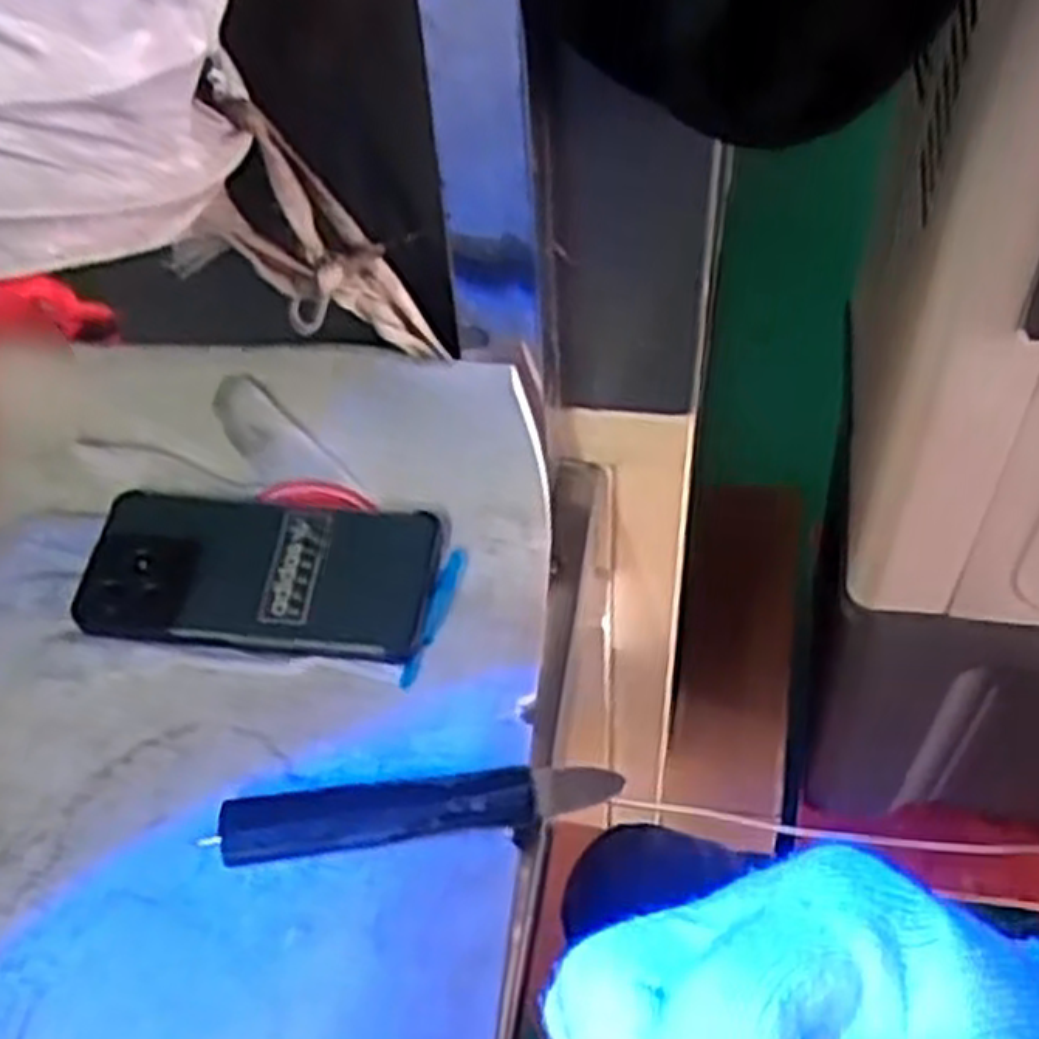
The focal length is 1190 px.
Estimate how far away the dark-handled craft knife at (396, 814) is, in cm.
50.7
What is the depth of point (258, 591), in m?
0.564
